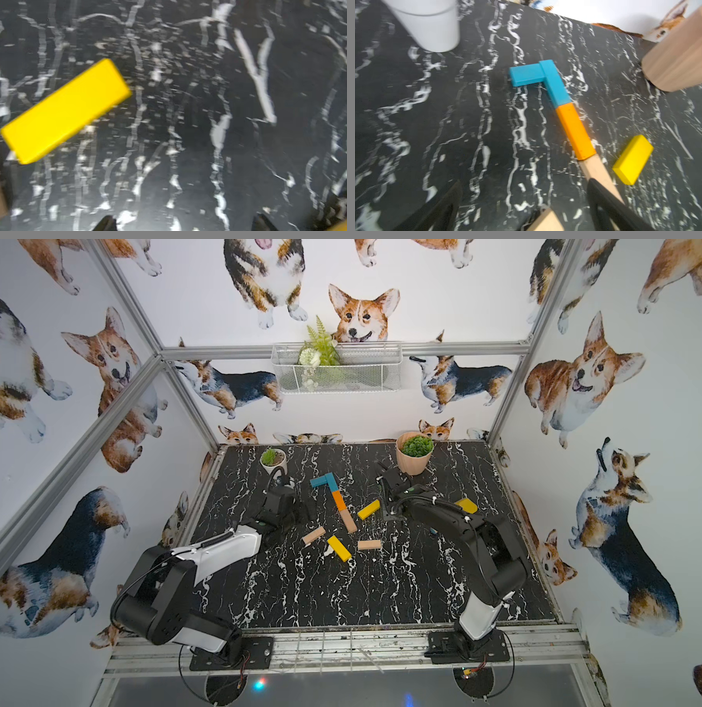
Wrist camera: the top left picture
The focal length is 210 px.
Please, the length of the yellow block located at (x=65, y=112)? Reply in plain English.
Answer:
The real-world length of the yellow block located at (x=65, y=112) comes to approximately 3.6in.
Jaw opening for the yellow block located at (x=65, y=112)? Reply in plain English.
Answer:
A grasp on the yellow block located at (x=65, y=112) requires a jaw opening of about 1.3in.
